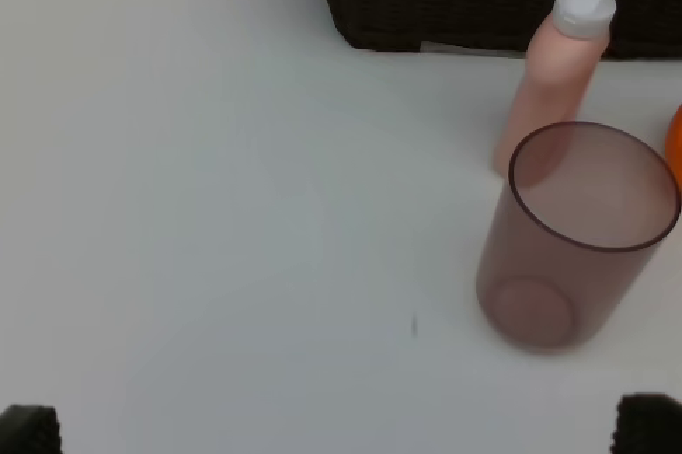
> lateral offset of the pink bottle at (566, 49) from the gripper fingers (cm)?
Close to 11.7 centimetres right.
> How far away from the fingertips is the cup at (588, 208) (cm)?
That's about 28.4 centimetres.
